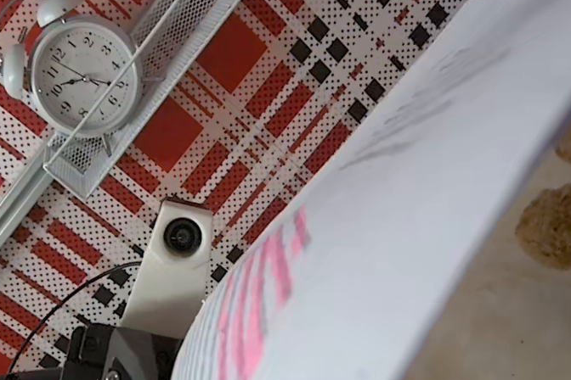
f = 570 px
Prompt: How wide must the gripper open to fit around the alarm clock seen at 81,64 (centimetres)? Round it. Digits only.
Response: 11

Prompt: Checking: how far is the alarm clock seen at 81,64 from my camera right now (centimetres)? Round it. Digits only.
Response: 56

